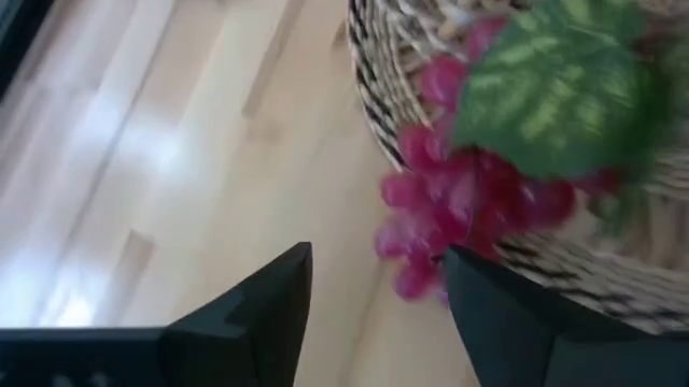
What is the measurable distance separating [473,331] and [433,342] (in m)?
0.09

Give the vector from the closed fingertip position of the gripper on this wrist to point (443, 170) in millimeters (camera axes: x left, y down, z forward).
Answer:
(-28, -30, 30)

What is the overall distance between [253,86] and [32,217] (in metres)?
0.21

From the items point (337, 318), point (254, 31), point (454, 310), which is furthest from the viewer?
point (254, 31)

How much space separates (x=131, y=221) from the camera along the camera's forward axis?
0.24 m

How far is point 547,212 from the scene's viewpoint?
0.448ft

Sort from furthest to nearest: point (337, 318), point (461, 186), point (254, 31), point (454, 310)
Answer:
point (254, 31), point (337, 318), point (461, 186), point (454, 310)

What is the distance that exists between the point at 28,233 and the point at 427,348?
30.7cm

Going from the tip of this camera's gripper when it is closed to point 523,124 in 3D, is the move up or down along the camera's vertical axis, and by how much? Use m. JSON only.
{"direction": "up", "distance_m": 0.043}

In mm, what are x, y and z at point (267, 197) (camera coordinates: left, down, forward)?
(49, 0, 215)

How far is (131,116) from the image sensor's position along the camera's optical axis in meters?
0.26

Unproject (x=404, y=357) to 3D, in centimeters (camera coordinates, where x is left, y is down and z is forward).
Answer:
(-2.8, 8.0, 17.2)

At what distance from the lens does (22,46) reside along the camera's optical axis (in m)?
0.31

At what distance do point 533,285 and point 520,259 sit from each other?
91mm

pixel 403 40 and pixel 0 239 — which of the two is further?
pixel 0 239

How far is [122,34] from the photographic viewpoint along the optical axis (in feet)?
0.93

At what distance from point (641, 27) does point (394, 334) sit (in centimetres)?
15.5

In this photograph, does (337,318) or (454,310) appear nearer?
(454,310)

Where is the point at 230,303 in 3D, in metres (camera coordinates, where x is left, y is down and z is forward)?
(0.022, 0.020, 0.067)

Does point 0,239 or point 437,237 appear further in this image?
point 0,239

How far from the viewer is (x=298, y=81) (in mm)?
220

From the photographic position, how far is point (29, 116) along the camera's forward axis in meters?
0.29

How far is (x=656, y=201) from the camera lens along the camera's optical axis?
15.3cm

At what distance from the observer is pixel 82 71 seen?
0.29 m

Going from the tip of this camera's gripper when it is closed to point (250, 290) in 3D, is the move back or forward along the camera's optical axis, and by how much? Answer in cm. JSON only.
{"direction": "back", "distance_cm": 3.8}

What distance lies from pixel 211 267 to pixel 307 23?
16.9 cm

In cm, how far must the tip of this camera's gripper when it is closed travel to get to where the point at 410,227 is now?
4.0
